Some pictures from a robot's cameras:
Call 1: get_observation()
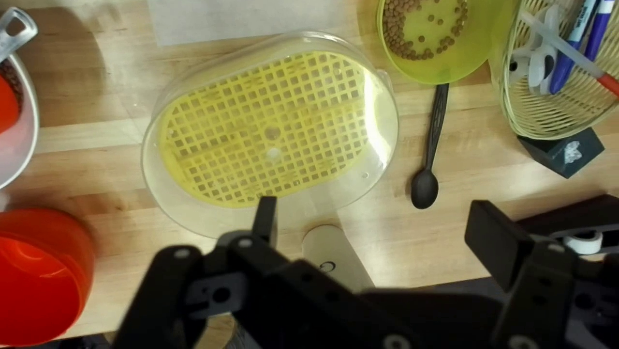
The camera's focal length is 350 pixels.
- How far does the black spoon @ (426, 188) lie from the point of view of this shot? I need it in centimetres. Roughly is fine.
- 42 cm
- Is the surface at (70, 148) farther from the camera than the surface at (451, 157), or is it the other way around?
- the surface at (451, 157)
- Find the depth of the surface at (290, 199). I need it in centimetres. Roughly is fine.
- 41 cm
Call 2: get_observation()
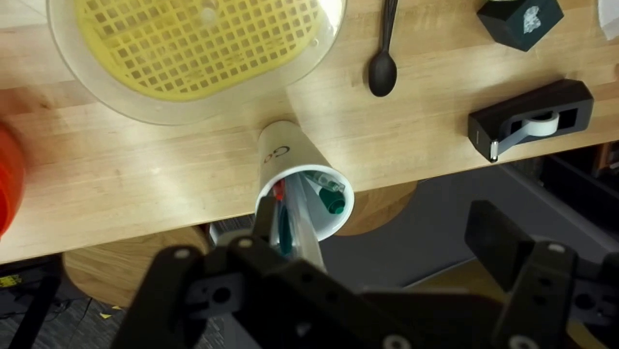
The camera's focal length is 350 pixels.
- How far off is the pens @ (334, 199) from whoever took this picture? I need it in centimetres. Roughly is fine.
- 31 cm
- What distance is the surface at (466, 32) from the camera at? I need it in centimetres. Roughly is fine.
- 41 cm
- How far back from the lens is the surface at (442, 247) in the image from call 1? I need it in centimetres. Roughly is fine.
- 48 cm
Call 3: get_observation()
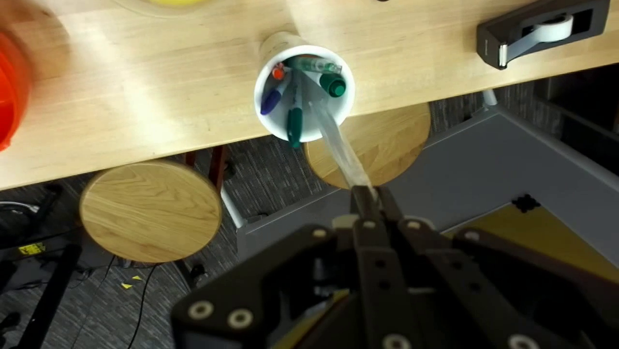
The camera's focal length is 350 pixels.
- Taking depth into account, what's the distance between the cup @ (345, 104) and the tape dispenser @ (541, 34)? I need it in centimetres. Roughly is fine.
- 28 cm
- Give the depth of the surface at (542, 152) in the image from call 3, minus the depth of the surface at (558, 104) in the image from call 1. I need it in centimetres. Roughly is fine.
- 80 cm
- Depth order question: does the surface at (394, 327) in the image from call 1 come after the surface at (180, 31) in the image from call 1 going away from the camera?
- no
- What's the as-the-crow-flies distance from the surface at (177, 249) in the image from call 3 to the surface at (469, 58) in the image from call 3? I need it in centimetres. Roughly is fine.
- 83 cm
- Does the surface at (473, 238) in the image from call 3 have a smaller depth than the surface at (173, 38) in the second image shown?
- yes
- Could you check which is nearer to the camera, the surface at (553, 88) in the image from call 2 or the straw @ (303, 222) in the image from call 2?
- the straw @ (303, 222) in the image from call 2
